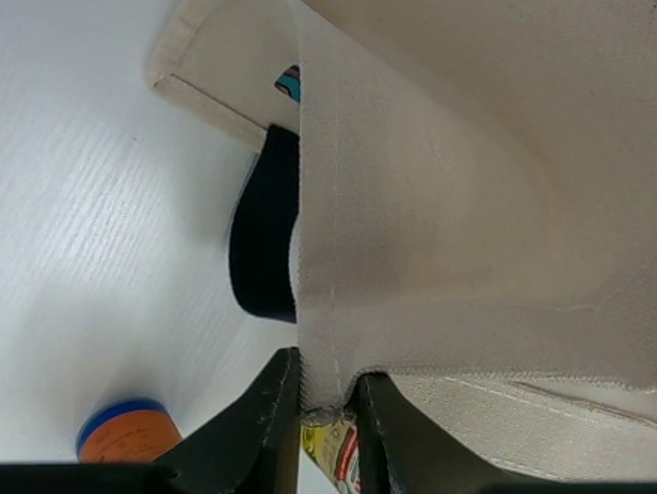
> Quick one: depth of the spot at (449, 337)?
Roughly 0.136 metres from the viewpoint.
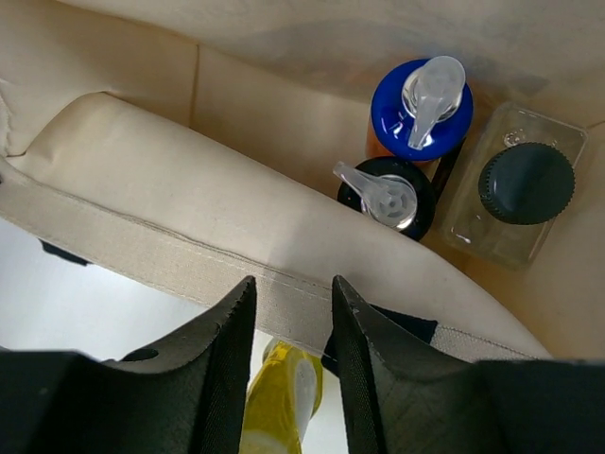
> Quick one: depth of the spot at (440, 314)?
Roughly 0.133 metres from the viewpoint.
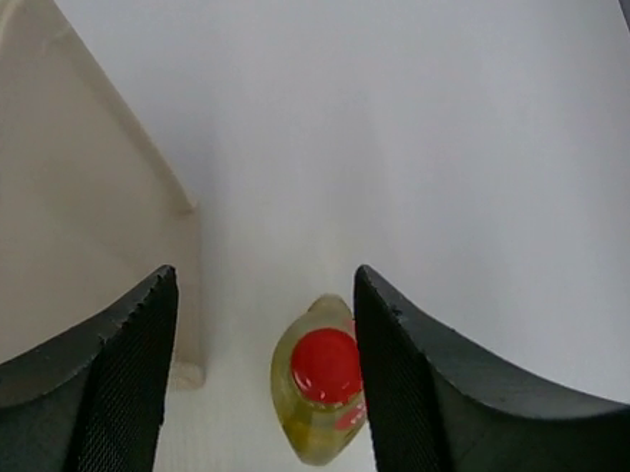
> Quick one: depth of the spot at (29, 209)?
Roughly 0.220 metres from the viewpoint.
